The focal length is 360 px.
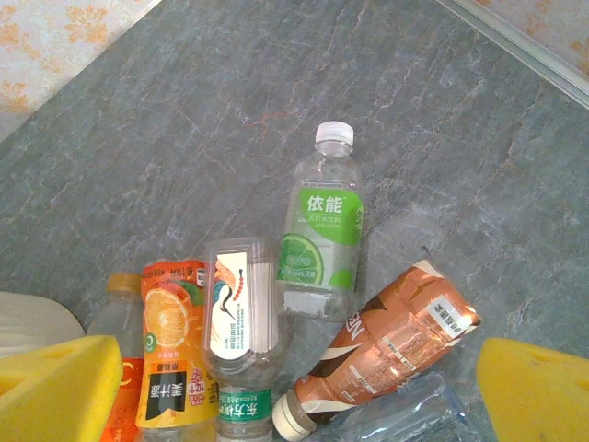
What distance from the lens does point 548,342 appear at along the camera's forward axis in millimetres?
252

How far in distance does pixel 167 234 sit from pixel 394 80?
0.901 ft

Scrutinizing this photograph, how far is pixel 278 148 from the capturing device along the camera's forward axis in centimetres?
36.1

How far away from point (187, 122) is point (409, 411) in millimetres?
357

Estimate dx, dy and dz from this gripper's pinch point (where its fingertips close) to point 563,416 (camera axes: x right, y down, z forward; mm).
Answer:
(49, 2, -27)

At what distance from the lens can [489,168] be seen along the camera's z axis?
0.296 m

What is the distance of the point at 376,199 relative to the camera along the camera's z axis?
1.041 ft

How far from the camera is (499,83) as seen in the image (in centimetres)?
31.3

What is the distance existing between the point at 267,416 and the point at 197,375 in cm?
6.1

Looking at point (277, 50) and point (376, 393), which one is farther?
point (277, 50)

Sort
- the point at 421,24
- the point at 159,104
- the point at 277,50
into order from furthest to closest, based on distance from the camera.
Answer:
the point at 159,104
the point at 277,50
the point at 421,24

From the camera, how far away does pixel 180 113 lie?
0.413 metres

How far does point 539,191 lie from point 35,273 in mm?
521

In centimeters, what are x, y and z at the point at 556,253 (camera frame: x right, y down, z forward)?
(19.2, 2.7, 26.6)

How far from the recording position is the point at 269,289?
273mm

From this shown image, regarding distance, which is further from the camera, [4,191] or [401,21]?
[4,191]

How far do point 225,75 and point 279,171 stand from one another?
0.472 feet

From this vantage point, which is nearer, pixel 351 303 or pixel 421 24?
pixel 351 303

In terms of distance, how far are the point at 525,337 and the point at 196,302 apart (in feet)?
0.816

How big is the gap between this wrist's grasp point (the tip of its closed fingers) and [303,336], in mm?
221

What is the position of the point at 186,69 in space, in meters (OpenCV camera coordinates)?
(-0.134, -0.178, 0.429)

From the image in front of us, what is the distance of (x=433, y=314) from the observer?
22.1cm

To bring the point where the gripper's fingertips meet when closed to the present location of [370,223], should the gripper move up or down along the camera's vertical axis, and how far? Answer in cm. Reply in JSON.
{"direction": "up", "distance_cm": 3.1}

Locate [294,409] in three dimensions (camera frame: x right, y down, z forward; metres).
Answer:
(-0.002, 0.138, 0.258)

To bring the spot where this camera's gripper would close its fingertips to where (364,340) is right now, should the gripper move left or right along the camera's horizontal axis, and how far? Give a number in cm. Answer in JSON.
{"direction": "right", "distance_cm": 4.4}

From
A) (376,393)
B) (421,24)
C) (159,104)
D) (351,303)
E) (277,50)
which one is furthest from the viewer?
(159,104)

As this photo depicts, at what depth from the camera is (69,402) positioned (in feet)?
0.241
